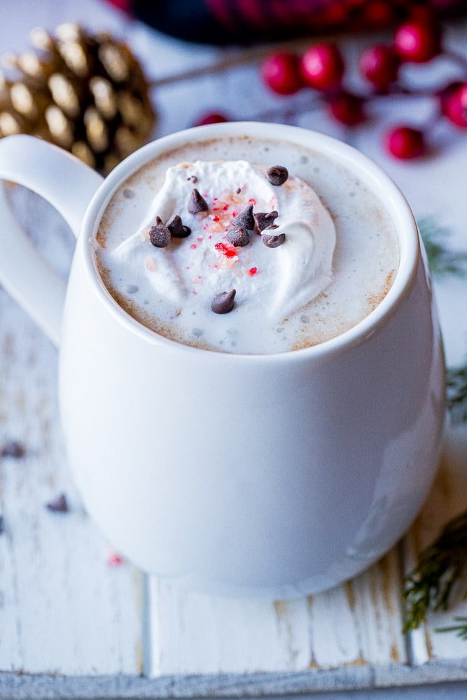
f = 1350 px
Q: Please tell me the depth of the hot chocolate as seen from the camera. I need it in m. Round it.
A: 0.32 m
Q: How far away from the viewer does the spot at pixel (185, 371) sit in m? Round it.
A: 0.30 m
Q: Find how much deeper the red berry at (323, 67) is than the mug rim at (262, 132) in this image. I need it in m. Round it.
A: 0.15 m
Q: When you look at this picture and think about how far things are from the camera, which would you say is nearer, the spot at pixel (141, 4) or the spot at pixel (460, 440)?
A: the spot at pixel (460, 440)
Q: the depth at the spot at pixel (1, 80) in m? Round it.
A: 0.48 m
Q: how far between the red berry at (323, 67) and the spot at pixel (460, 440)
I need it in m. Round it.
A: 0.17 m
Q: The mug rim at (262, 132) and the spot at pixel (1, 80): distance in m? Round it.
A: 0.16 m
